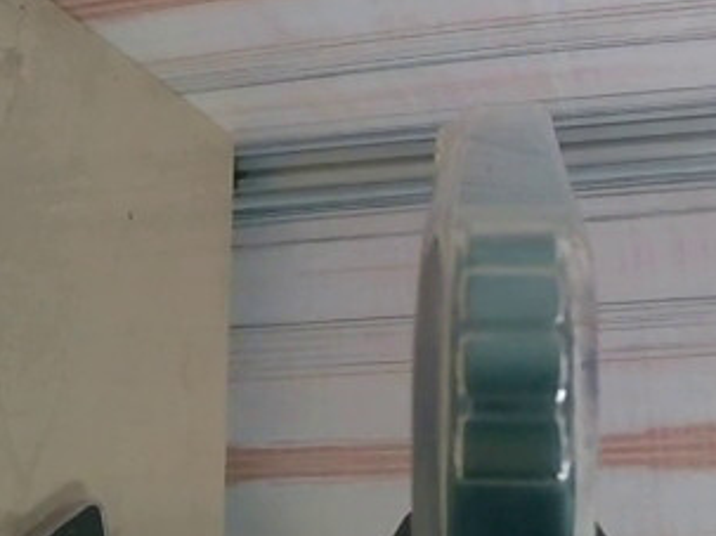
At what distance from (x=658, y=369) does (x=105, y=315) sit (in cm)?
42.6

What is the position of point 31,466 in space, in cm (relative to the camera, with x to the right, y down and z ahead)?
(-17.3, 10.6, 52.5)

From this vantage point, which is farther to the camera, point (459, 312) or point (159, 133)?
point (159, 133)

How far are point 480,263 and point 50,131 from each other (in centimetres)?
53.2

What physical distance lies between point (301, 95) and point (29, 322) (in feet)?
0.916

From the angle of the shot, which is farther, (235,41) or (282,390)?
(282,390)

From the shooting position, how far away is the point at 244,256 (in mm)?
854

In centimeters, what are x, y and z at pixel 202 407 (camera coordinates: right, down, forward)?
(-11.5, 10.4, 71.9)

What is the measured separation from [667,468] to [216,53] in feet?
1.533

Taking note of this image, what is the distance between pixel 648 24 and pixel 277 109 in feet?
0.986

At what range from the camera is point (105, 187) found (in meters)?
0.612

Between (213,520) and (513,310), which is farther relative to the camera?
(213,520)

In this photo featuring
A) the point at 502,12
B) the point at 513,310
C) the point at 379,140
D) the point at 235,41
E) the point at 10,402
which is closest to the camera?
the point at 513,310

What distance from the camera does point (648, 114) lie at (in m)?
0.734

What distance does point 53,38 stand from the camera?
56.5 cm

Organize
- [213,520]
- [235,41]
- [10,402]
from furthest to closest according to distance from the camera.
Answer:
1. [213,520]
2. [235,41]
3. [10,402]

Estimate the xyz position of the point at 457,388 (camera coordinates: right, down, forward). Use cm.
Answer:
(0.7, 0.8, 6.5)

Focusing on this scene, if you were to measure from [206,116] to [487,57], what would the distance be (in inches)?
9.52

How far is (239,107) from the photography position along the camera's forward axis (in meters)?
0.737

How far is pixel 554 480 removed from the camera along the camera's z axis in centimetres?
6.4

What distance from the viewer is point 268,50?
639 millimetres

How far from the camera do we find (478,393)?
64 mm

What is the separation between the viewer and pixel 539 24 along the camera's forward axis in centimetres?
59.0
